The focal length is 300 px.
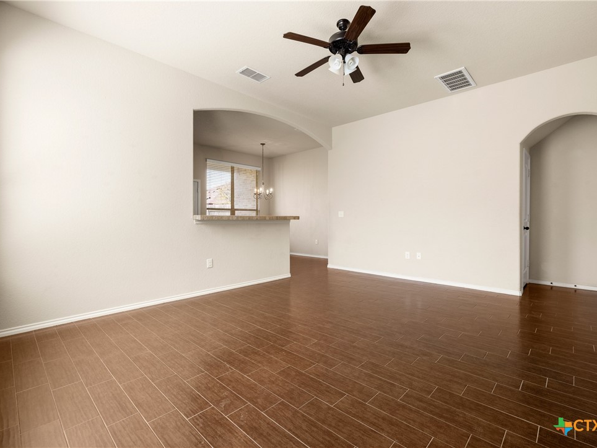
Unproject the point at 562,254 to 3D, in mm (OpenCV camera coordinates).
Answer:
(4199, 491, 4637)

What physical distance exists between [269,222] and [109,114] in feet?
8.58

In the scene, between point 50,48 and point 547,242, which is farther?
point 547,242

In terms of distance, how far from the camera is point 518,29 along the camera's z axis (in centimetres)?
294

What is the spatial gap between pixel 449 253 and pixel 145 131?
4.60 meters

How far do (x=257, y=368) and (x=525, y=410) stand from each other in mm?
1613

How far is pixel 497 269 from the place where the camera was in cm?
419

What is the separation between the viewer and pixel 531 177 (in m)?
4.94

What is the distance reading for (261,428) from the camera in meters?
1.51

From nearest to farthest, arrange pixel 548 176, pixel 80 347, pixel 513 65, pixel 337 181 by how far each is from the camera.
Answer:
pixel 80 347, pixel 513 65, pixel 548 176, pixel 337 181

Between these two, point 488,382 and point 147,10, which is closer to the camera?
point 488,382

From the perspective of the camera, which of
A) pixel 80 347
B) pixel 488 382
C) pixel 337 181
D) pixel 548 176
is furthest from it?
pixel 337 181

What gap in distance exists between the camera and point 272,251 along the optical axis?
5127 millimetres

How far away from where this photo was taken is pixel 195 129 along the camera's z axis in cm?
658

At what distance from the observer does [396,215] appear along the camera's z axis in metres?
5.28

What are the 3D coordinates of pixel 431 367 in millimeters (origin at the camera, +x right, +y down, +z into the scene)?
(937, 1011, 2085)

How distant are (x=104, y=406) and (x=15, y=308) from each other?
187 cm

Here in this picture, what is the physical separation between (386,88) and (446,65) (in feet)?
2.79

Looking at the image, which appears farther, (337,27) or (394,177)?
(394,177)

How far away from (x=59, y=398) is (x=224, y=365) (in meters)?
0.94

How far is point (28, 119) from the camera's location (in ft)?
9.44

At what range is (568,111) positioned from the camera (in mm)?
3604

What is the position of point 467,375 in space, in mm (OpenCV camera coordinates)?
(1134, 1013, 1971)
